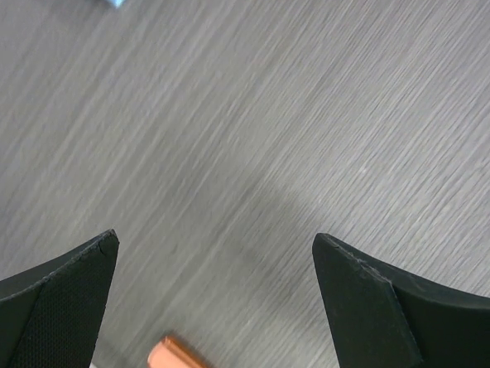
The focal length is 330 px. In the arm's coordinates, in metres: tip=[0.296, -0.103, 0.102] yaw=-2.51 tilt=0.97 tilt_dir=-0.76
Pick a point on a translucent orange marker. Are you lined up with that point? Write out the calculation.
Translucent orange marker: at (170, 361)
Going straight down, the gripper lands at: (249, 231)
Offset right in the picture ≈ -0.054 m
Offset up in the picture ≈ -0.093 m
Picture right, in the arm's axes = (cos(yaw), sin(yaw)) = (cos(-2.51), sin(-2.51)) = (-0.807, -0.590)
Picture up, in the arm's axes = (-sin(yaw), cos(yaw)) = (0.590, -0.807)
Move = offset right × picture right + offset up × picture up = -0.054 × (-0.807, -0.590) + (-0.093) × (0.590, -0.807) = (-0.011, 0.107) m
New position = tip + move = (0.296, -0.103) + (-0.011, 0.107) = (0.285, 0.004) m
Length of the move = √((-0.011)² + 0.107²) = 0.108 m
Lined up (within 0.02 m)? 0.108 ≥ 0.02, so no
